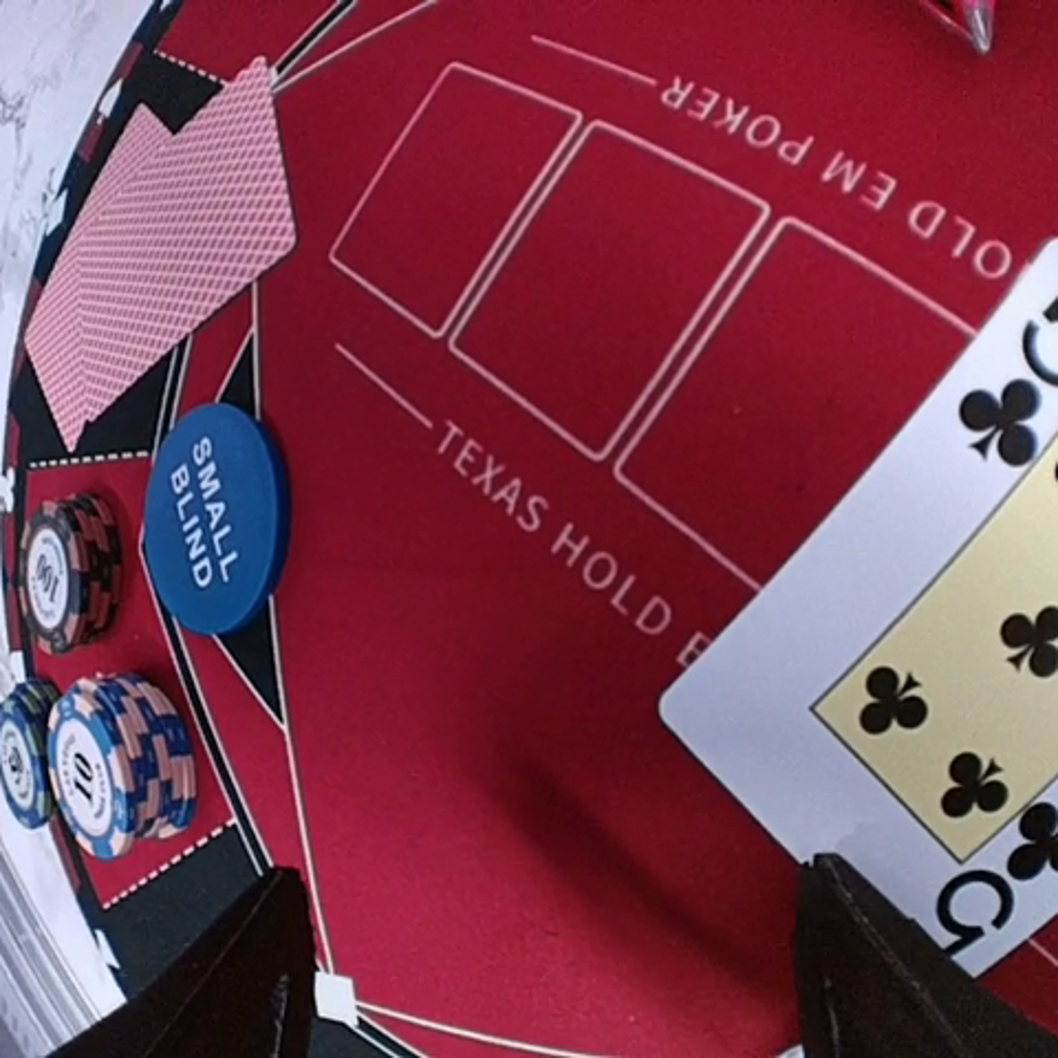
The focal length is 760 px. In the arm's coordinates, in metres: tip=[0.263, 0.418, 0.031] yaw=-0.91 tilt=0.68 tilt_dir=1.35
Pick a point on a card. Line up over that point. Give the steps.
Card: at (1010, 651)
Where the gripper would land: (607, 864)
Offset right in the image ≈ 0.058 m
Offset up in the image ≈ 0.034 m
Image right, in the arm's axes = (cos(yaw), sin(yaw)) = (cos(-0.91), sin(-0.91)) = (0.614, -0.790)
Image up, in the arm's axes = (-sin(yaw), cos(yaw)) = (0.790, 0.614)
Move = offset right × image right + offset up × image up = 0.058 × (0.614, -0.790) + 0.034 × (0.790, 0.614) = (0.062, -0.025) m
Goal = tip + move = (0.263, 0.418) + (0.062, -0.025) = (0.325, 0.393) m
Distance to move = √(0.062² + (-0.025)²) = 0.067 m
Lined up before the move (within 0.02 m)? 0.067 ≥ 0.02, so no
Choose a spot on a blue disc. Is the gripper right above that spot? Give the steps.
Blue disc: at (217, 497)
Where the gripper would land: (607, 864)
Offset right in the image ≈ -0.084 m
Offset up in the image ≈ 0.061 m
Image right, in the arm's axes = (cos(yaw), sin(yaw)) = (cos(-0.91), sin(-0.91)) = (0.614, -0.790)
Image up, in the arm's axes = (-sin(yaw), cos(yaw)) = (0.790, 0.614)
Move = offset right × image right + offset up × image up = -0.084 × (0.614, -0.790) + 0.061 × (0.790, 0.614) = (-0.003, 0.104) m
Goal = tip + move = (0.263, 0.418) + (-0.003, 0.104) = (0.260, 0.522) m
Distance to move = √((-0.003)² + 0.104²) = 0.104 m
Lined up (within 0.02 m)? 0.104 ≥ 0.02, so no
